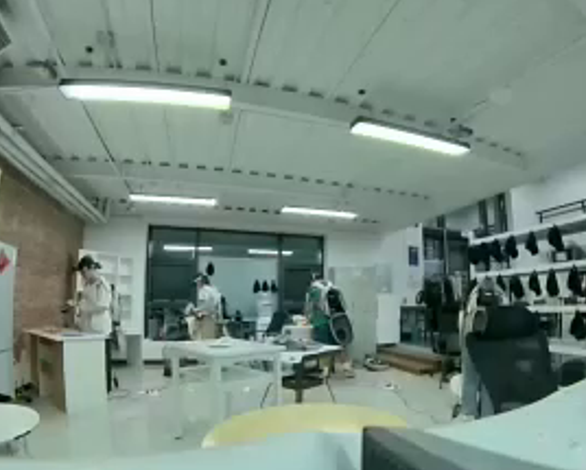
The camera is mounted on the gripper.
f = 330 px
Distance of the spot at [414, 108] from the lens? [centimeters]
Estimated at 285.0 centimeters.

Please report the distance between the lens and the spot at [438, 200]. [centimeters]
Approximately 511.4 centimeters.

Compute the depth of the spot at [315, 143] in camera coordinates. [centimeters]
That's 369.5 centimeters.

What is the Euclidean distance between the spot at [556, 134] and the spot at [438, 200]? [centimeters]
They're about 238.4 centimeters apart.

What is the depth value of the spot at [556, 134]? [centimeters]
282.4 centimeters from the camera.

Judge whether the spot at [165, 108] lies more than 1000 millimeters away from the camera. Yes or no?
yes

